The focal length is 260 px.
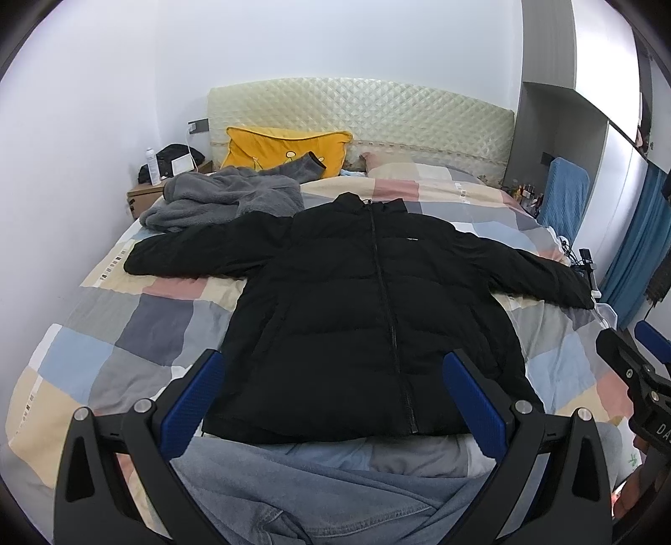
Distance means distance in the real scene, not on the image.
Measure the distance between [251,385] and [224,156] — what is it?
1.35m

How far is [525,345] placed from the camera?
1.385 ft

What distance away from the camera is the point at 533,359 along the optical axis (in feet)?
1.29

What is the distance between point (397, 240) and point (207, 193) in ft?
2.11

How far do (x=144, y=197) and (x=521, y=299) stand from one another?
5.596 feet

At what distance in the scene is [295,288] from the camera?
515 mm

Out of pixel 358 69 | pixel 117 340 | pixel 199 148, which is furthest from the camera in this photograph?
pixel 199 148

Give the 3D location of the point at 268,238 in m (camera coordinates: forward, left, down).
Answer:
(0.619, 0.165, -0.084)

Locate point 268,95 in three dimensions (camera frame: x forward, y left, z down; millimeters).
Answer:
(1087, 347, -927)

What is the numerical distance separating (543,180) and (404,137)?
1.04 m

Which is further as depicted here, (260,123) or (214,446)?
(260,123)

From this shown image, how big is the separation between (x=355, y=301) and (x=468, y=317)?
231 mm

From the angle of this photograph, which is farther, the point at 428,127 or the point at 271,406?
the point at 428,127

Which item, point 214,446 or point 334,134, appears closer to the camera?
point 214,446

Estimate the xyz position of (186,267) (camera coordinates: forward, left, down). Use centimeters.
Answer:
(56.0, 36.6, -1.5)

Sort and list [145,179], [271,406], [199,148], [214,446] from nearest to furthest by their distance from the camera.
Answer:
[214,446], [271,406], [145,179], [199,148]

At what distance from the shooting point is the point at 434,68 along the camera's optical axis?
1.00m

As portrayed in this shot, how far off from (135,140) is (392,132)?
4.935 feet

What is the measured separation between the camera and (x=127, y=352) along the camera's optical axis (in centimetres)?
37.8

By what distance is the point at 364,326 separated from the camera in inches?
15.30

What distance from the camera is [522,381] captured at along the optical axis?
324mm

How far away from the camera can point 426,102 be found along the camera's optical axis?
1071 millimetres

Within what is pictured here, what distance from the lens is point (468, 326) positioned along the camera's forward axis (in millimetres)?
432
